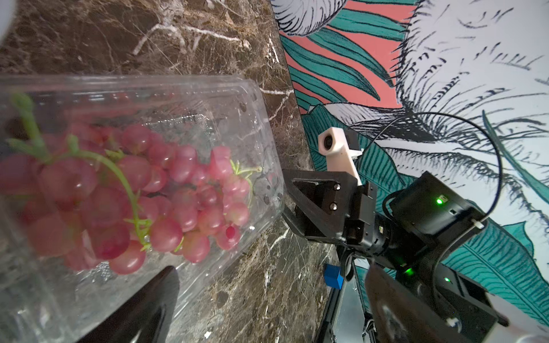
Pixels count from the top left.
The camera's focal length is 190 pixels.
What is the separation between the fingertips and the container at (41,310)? about 0.140 meters
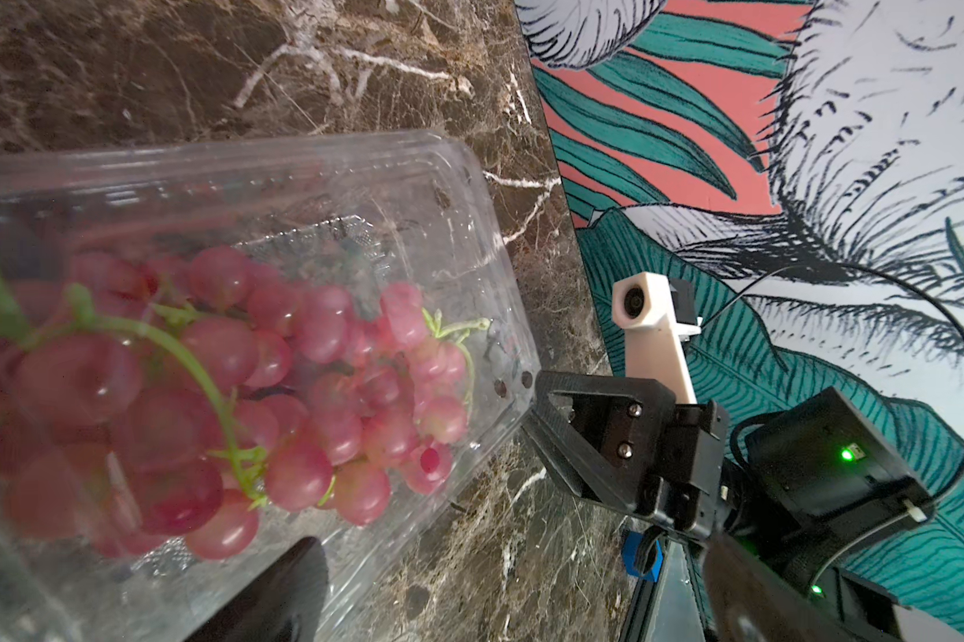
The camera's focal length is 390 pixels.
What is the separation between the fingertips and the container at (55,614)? about 0.137 meters
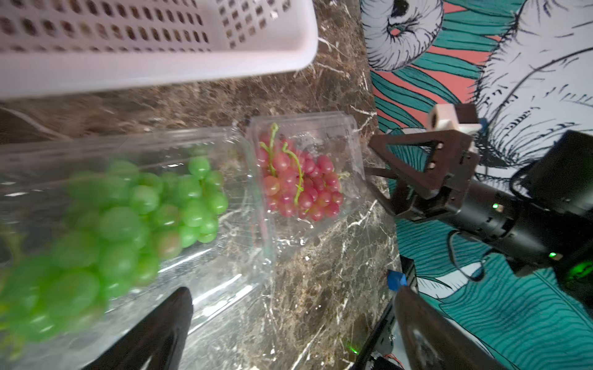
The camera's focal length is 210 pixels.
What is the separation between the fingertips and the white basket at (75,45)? about 0.221 meters
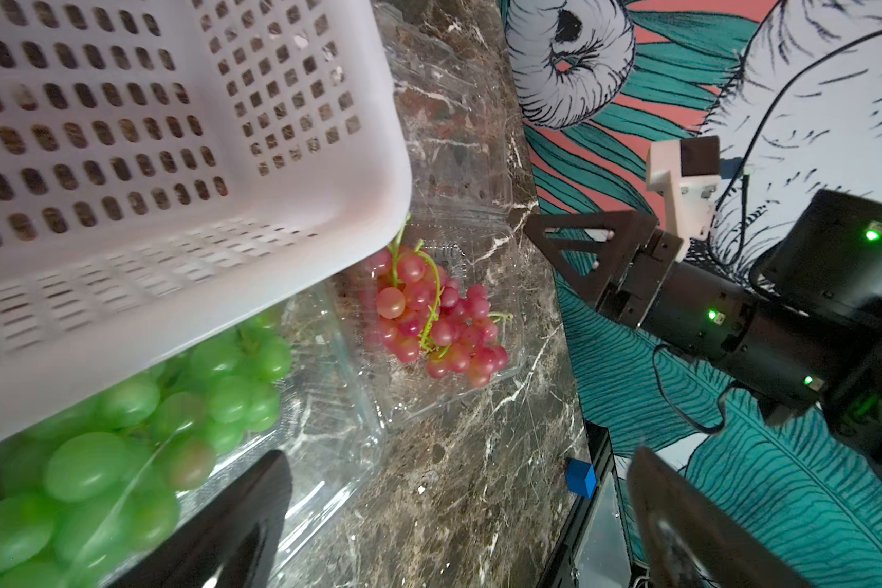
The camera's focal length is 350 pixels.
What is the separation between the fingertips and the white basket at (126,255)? about 0.166 meters
